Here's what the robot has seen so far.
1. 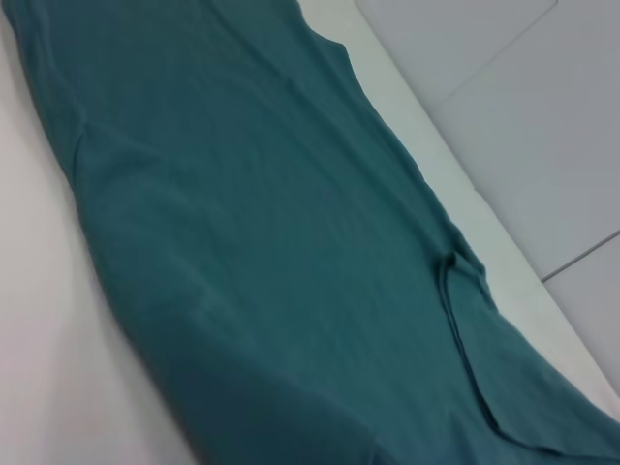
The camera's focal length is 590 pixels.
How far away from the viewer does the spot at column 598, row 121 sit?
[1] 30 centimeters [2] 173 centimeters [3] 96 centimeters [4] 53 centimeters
[3] 96 centimeters
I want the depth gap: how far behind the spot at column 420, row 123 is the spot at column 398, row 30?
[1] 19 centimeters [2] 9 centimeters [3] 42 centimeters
[1] 19 centimeters
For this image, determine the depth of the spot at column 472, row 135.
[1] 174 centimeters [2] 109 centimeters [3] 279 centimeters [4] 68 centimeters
[2] 109 centimeters
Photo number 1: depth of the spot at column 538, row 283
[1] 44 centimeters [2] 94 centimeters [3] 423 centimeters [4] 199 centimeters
[2] 94 centimeters
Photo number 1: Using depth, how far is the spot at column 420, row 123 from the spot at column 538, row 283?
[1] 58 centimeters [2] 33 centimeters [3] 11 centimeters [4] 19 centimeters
[2] 33 centimeters
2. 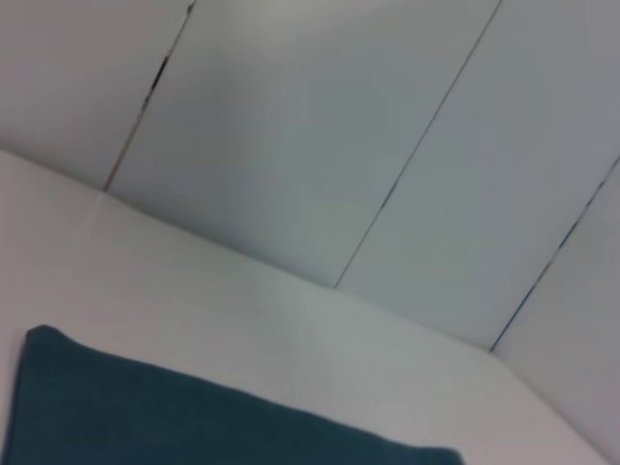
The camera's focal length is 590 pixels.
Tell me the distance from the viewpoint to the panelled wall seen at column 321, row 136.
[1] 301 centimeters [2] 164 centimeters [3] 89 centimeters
[3] 89 centimeters
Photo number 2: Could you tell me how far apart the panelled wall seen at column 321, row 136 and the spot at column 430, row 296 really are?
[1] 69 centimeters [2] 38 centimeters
[2] 38 centimeters
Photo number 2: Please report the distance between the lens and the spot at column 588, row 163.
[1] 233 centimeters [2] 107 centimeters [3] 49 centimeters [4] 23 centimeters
[2] 107 centimeters
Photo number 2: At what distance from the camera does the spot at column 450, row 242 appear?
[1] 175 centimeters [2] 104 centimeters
[2] 104 centimeters
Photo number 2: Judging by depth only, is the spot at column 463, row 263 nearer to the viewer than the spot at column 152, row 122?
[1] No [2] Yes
[1] No
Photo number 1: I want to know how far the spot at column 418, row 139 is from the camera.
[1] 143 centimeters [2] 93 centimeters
[2] 93 centimeters
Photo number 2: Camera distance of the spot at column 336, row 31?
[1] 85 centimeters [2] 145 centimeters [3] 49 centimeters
[1] 85 centimeters
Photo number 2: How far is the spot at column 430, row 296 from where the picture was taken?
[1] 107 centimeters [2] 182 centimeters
[1] 107 centimeters
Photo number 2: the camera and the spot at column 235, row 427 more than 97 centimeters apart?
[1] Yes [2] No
[2] No
